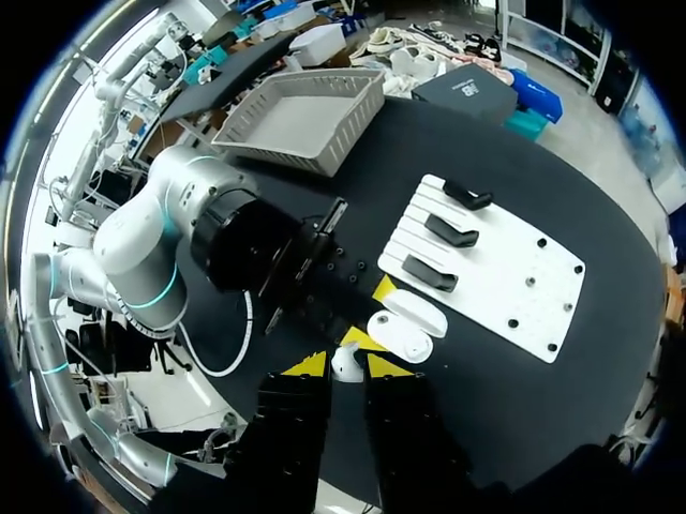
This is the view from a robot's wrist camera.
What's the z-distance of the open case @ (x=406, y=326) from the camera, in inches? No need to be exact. around 6 in
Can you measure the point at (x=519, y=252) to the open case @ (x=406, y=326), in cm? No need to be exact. around 22 cm
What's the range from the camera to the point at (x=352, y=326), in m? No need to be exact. around 0.16 m
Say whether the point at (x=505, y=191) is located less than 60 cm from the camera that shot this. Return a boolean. true
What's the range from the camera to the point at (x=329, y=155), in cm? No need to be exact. around 32 cm
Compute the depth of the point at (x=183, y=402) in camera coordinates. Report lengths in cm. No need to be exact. around 138 cm
